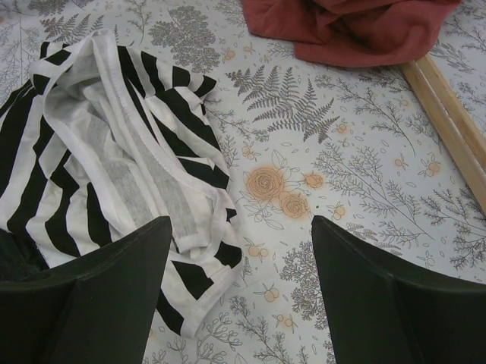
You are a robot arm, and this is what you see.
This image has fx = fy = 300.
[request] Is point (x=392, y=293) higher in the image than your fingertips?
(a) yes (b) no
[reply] b
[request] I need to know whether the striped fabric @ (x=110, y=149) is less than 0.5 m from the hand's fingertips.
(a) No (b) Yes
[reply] b
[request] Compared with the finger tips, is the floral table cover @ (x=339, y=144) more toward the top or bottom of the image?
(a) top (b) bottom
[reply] a
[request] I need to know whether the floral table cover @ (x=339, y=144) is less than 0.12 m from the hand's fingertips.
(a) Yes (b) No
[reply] b
